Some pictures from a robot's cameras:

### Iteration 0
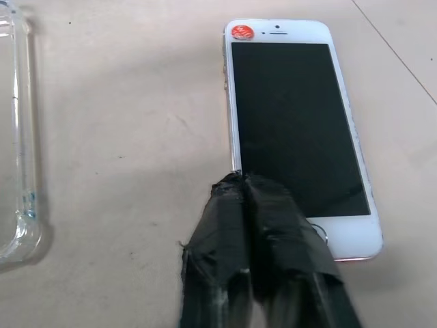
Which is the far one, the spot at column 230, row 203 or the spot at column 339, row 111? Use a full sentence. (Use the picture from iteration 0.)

Seen from the camera, of the spot at column 230, row 203 and the spot at column 339, row 111 the further one is the spot at column 339, row 111.


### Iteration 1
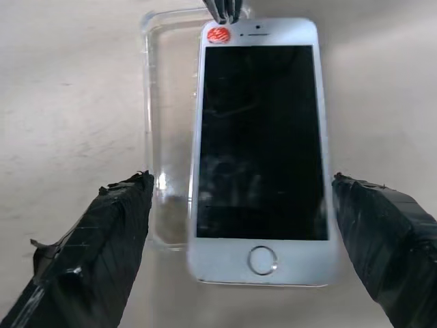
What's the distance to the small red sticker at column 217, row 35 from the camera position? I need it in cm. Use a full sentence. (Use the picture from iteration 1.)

The distance between the lens and the small red sticker at column 217, row 35 is 13.2 centimeters.

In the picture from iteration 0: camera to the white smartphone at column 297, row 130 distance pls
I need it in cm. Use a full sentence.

The z-distance from the camera to the white smartphone at column 297, row 130 is 11.7 centimeters.


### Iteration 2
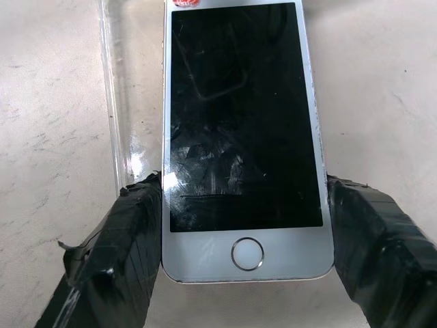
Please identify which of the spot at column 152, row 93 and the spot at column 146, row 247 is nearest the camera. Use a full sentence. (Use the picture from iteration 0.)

When the spot at column 152, row 93 and the spot at column 146, row 247 are compared by distance to the camera, the closer is the spot at column 146, row 247.

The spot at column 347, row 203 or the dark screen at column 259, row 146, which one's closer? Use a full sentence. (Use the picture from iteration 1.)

The dark screen at column 259, row 146 and the spot at column 347, row 203 differ in depth, and the closer of them is the spot at column 347, row 203.

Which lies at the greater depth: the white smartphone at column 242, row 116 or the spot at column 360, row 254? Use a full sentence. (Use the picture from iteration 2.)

Between the white smartphone at column 242, row 116 and the spot at column 360, row 254, the one lying at greater depth is the white smartphone at column 242, row 116.

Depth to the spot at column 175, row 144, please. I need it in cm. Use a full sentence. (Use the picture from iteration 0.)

Along the camera's viewing axis, the spot at column 175, row 144 is 11.5 centimeters out.

